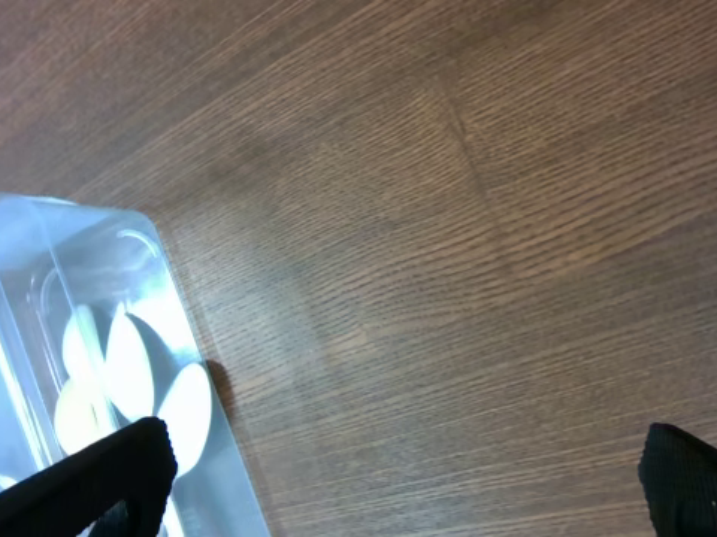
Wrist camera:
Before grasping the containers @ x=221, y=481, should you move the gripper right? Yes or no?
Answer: no
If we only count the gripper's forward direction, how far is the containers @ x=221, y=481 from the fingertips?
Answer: 4.6 in
